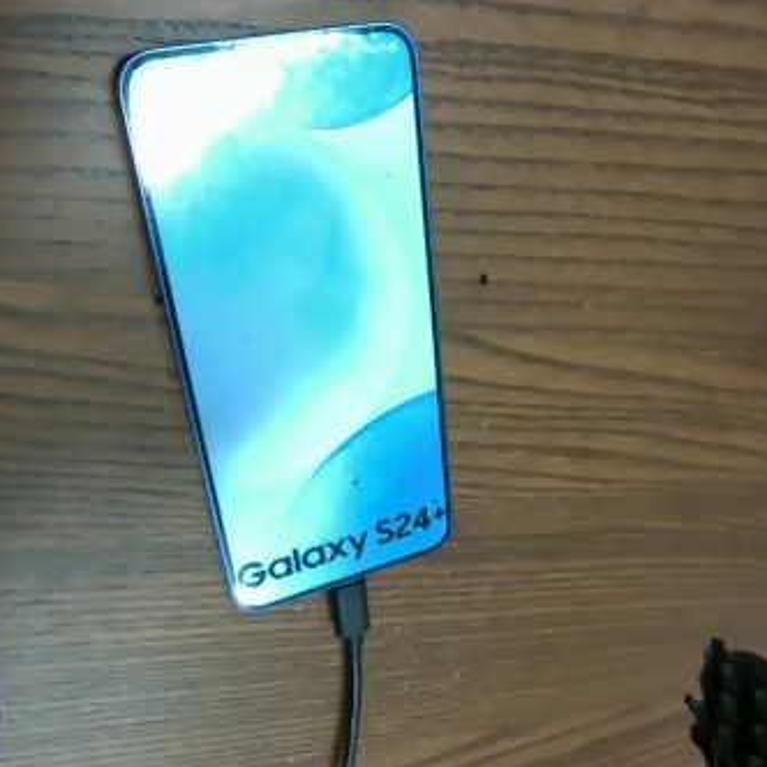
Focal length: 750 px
What left-right shift would put the TCP in line with the phone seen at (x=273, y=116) in m? Positive means right.
-0.018
depth from camera for the phone
[m]
0.184
